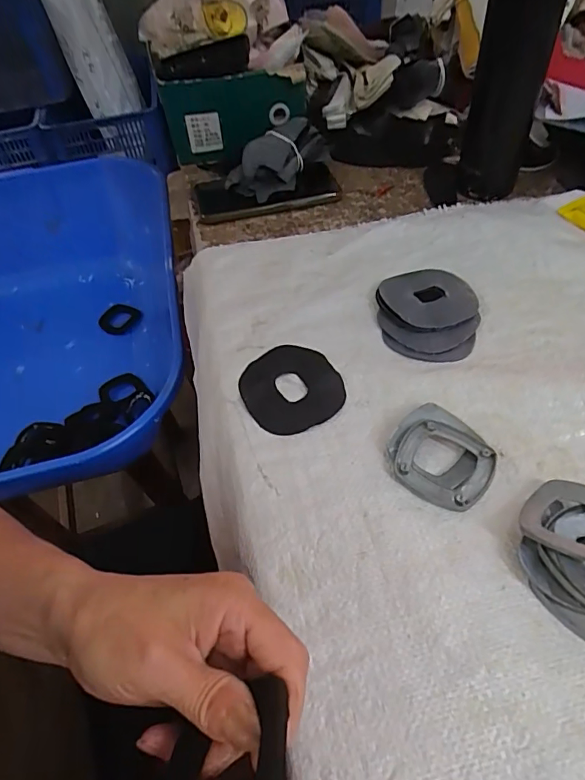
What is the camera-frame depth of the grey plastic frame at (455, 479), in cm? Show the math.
Edges: (397, 428), (486, 491)
Real size across the line of sight ≈ 7.6 cm
Apparent size = √((486 − 397)² + (491 − 428)²) = 109 px
Focal length ≈ 480 px
Distance from the camera = focal length × real size / apparent size = 480 × 7.6 / 109 = 33.5 cm
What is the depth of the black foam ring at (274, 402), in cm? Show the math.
Edges: (248, 412), (335, 369)
Real size across the line of sight ≈ 7.7 cm
Apparent size = √((335 − 248)² + (412 − 369)²) = 97 px
Distance from the camera = focal length × real size / apparent size = 480 × 7.7 / 97 = 38.1 cm
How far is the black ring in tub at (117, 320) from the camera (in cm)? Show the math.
Edges: (98, 319), (141, 319)
Real size across the line of sight ≈ 7.2 cm
Apparent size = 141 − 98 = 43 px
Distance from the camera = focal length × real size / apparent size = 480 × 7.2 / 43 = 80.4 cm
